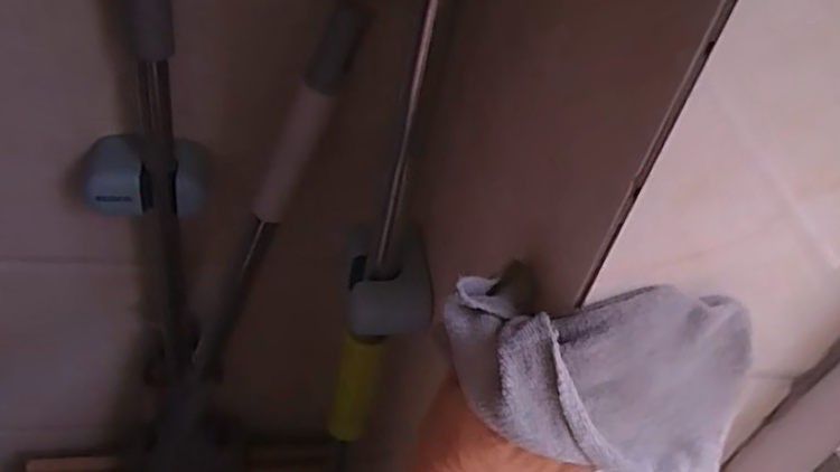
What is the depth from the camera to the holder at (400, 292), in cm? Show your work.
Edge pixels: (365, 224), (365, 336)
Real span across the view ~ 8.3 cm
Span in the image = 336 - 224 = 112 px
Focal length ~ 690 px
Distance from the camera = focal length * real span / span in the image = 690 * 8.3 / 112 = 51.1 cm
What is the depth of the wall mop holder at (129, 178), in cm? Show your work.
Edge pixels: (82, 173), (210, 177)
Real span across the view ~ 11.1 cm
Span in the image = sqrt((210 - 82)**2 + (177 - 173)**2) = 128 px
Distance from the camera = focal length * real span / span in the image = 690 * 11.1 / 128 = 59.8 cm
